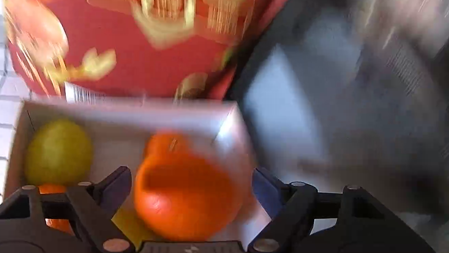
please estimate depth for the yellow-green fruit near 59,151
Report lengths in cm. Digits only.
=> 17.5
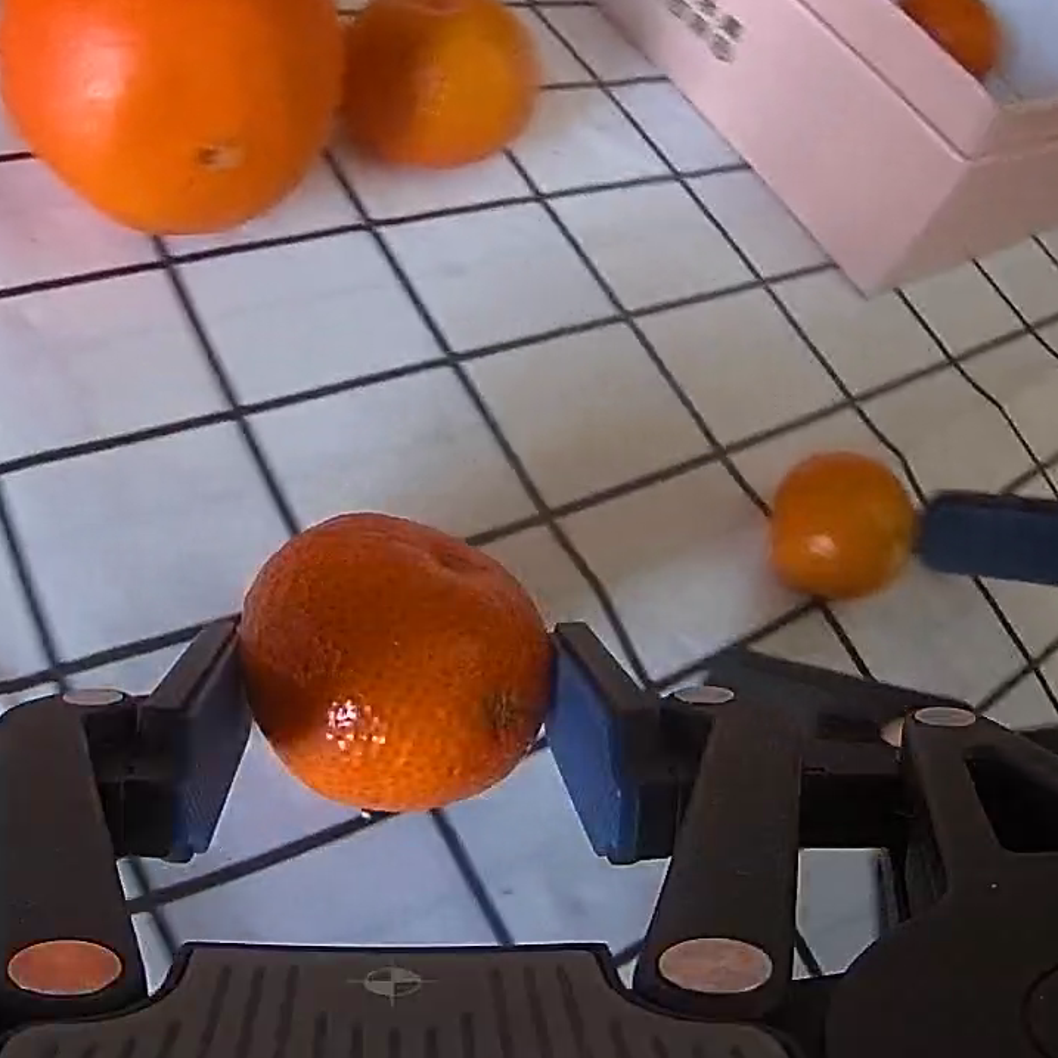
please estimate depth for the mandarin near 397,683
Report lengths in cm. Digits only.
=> 12.4
